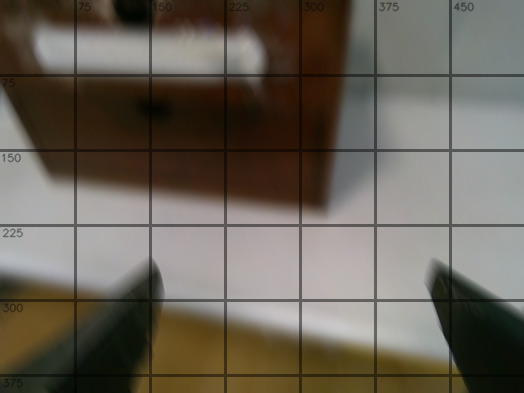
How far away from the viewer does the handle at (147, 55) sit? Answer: 24.4cm.
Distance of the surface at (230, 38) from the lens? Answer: 25.4cm.
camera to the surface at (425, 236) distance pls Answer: 32.7cm.
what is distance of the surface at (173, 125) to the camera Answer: 31.6cm.
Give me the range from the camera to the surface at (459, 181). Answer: 39.9cm.
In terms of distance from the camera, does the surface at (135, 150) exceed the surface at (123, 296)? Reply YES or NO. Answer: YES.
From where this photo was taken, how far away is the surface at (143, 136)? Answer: 33.4cm.
